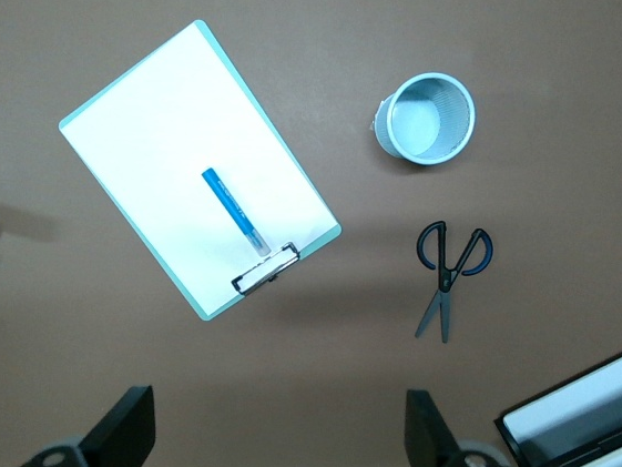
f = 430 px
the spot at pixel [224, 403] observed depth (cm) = 59.2
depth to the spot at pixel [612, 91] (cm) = 52.3
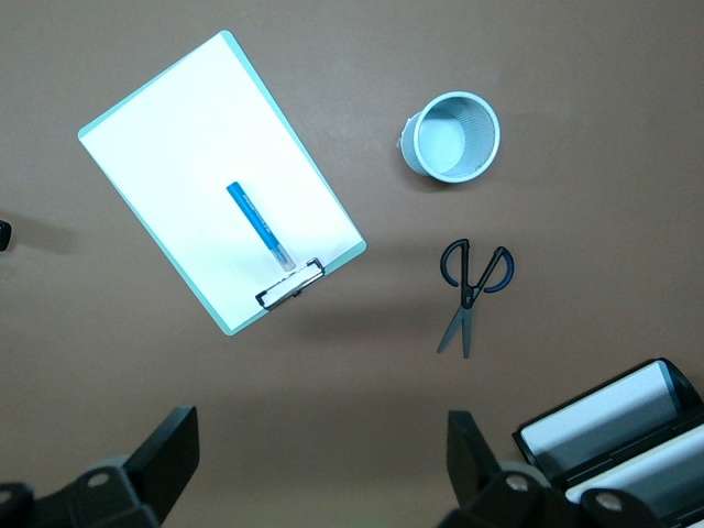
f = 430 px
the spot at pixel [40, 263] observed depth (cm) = 53.6
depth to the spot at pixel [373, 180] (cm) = 53.5
